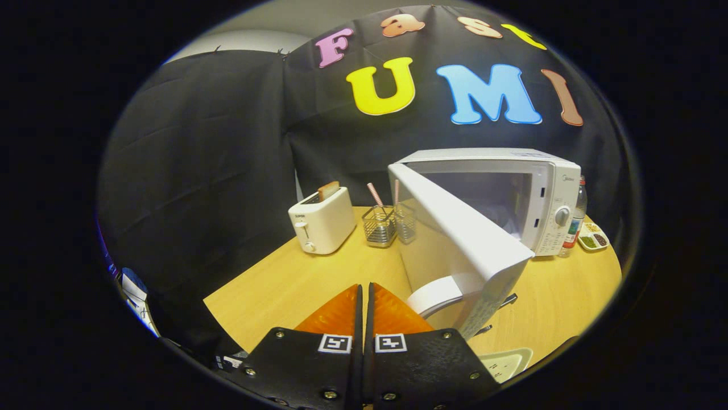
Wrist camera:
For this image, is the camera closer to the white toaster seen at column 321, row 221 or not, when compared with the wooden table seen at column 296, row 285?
No.
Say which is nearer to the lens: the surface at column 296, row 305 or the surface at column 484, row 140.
surface at column 296, row 305
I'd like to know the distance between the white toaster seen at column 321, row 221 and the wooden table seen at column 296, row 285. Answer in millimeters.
193
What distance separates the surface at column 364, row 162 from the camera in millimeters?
759
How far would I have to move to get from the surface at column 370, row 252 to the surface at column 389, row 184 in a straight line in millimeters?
383
